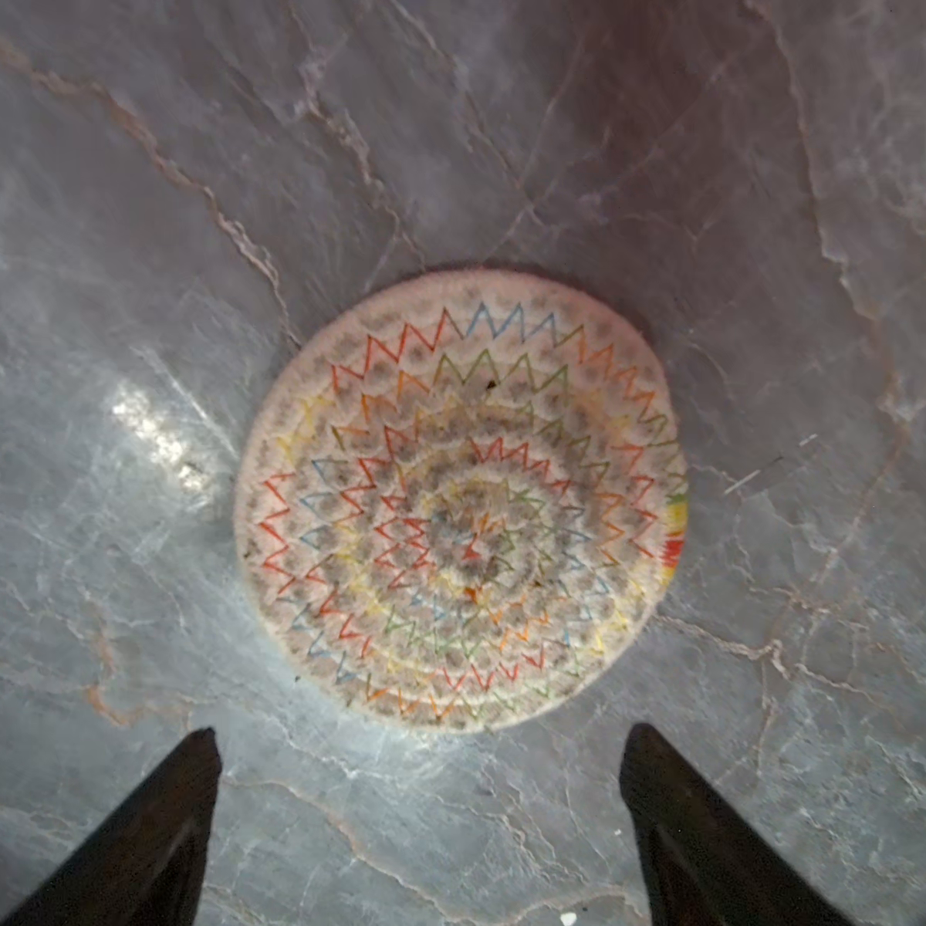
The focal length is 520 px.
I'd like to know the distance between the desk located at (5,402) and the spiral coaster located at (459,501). 0.097 m
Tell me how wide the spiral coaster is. 0.102 m
